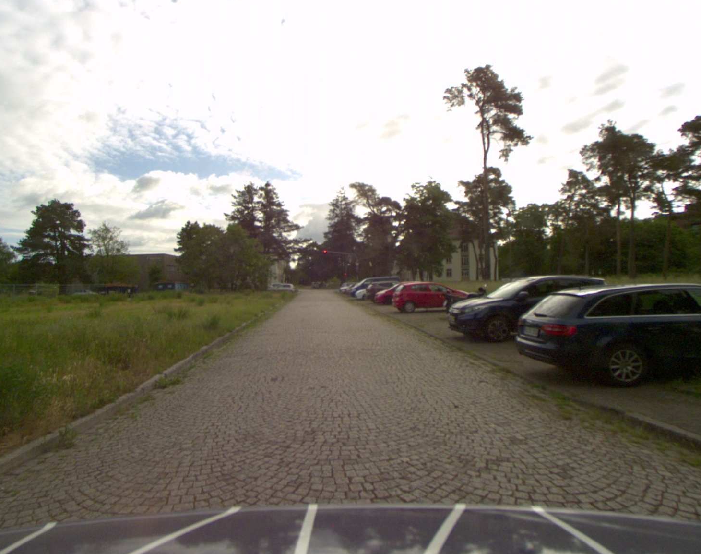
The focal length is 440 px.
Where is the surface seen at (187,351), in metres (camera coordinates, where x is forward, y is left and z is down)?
(10.16, 3.97, 1.79)

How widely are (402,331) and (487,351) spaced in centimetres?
444

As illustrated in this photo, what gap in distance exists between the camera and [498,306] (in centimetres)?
1114

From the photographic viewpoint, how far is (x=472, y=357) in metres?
9.94

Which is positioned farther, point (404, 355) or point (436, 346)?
point (436, 346)

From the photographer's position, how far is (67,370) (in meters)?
6.52

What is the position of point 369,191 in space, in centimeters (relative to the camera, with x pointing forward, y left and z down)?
(8048, -306, -1546)

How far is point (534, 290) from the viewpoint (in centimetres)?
1129

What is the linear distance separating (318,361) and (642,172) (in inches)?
2412

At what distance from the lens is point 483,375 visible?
8.36 metres

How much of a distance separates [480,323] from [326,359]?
4022mm

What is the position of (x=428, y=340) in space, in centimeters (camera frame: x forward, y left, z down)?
(1293, -218, 187)

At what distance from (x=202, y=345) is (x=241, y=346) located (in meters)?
1.22

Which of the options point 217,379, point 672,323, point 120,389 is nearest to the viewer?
point 120,389

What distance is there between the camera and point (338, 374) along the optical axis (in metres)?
8.13

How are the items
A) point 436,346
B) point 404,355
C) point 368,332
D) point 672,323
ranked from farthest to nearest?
point 368,332 → point 436,346 → point 404,355 → point 672,323

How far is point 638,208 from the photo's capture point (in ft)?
204

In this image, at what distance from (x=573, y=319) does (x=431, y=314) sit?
15.1 metres

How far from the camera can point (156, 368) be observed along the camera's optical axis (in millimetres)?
8300

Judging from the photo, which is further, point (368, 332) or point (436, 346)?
point (368, 332)

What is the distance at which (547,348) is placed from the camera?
6755mm

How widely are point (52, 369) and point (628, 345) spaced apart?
8.59 metres

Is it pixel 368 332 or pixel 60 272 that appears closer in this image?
pixel 368 332
